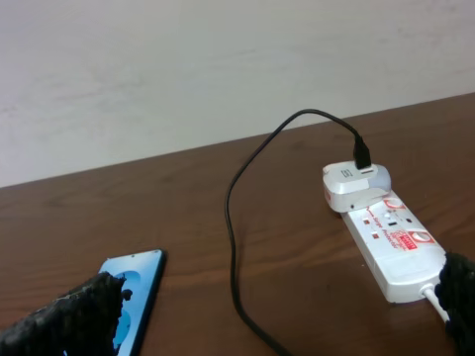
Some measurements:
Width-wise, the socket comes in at 2.7 inches.
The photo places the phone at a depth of 13.0 inches.
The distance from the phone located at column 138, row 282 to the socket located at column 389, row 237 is 10.1 inches.
